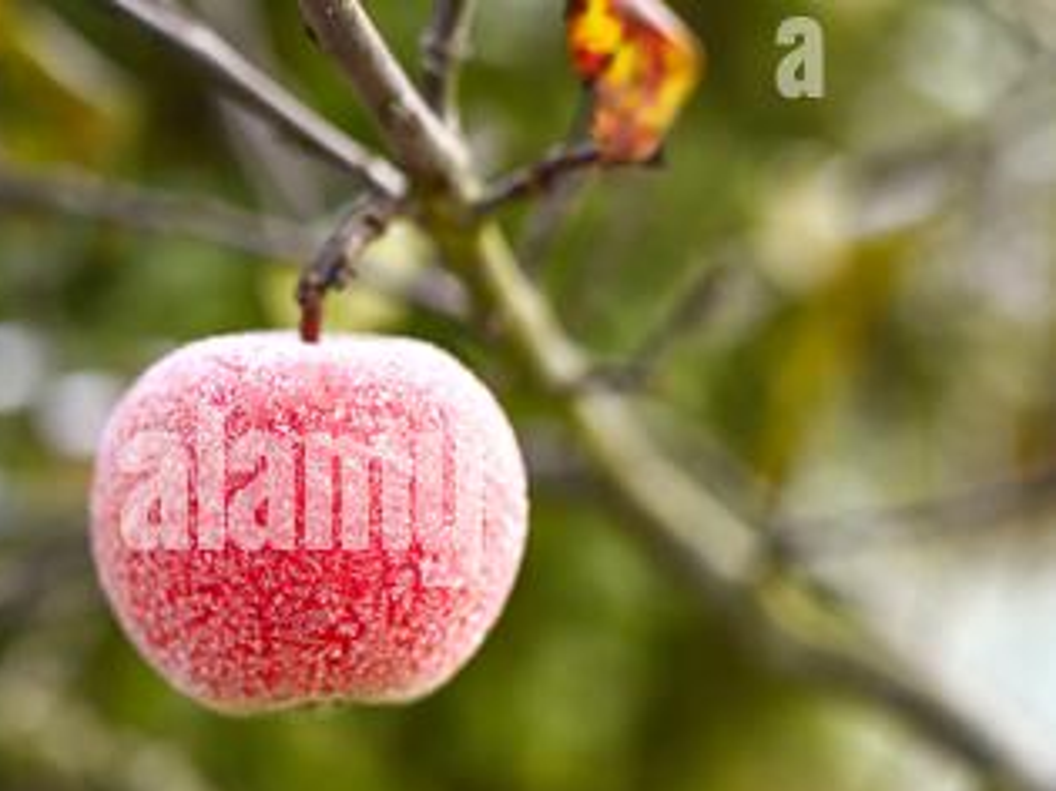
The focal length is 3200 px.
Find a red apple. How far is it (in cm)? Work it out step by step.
Pixel: (306, 517)
Endpoints: (92, 524), (524, 514)
Apparent size = sqrt((524 - 92)^2 + (524 - 514)^2) = 432 px
Real size: about 6.1 cm
Depth = focal length * real size / apparent size = 3200 * 6.1 / 432 = 45.2 cm
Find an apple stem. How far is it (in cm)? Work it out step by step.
Pixel: (343, 256)
Endpoints: (303, 340), (383, 196)
Apparent size = sqrt((383 - 303)^2 + (340 - 196)^2) = 165 px
Real size: about 2.4 cm
Depth = focal length * real size / apparent size = 3200 * 2.4 / 165 = 46.5 cm
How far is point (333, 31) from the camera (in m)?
0.437
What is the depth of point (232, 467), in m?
0.449
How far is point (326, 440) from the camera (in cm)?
44.8
